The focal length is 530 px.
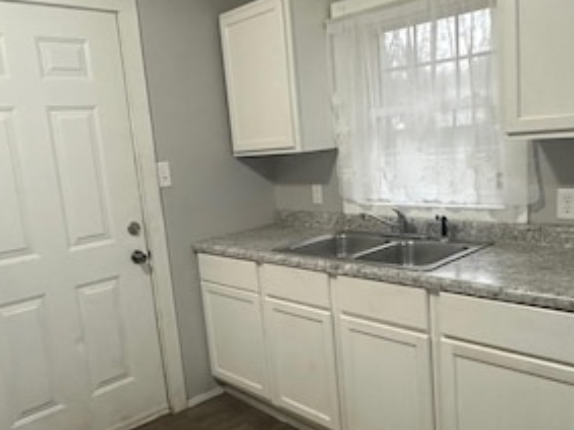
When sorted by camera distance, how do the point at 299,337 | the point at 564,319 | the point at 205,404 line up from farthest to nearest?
the point at 205,404 > the point at 299,337 > the point at 564,319

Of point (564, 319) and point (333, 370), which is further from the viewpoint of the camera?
point (333, 370)

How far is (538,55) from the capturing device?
1694 mm

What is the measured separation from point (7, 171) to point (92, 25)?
2.51 feet

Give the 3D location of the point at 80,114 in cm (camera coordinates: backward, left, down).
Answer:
(-242, 94, -45)

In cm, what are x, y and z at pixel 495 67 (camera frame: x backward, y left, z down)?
(-205, -80, -56)

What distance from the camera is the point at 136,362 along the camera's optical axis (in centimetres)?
264

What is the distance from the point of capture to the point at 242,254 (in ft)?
8.15

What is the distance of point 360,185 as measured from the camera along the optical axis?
261 centimetres

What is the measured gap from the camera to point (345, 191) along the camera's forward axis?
2677 millimetres

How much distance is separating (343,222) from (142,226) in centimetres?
102

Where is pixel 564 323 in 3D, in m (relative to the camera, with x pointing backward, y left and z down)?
(-1.45, -0.76, 0.30)

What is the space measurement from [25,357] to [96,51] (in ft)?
4.59

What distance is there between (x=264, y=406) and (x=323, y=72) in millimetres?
1721

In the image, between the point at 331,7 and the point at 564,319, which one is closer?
the point at 564,319

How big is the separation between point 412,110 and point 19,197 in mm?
1728

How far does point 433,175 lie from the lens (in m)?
2.31

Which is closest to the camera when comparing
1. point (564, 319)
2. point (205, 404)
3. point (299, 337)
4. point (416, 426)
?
point (564, 319)

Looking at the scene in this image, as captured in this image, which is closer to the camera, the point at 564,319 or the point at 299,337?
the point at 564,319

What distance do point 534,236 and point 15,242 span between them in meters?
2.12

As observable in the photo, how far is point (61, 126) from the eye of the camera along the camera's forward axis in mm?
2367

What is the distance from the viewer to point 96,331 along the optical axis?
8.21ft

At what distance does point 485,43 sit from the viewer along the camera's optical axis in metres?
2.06
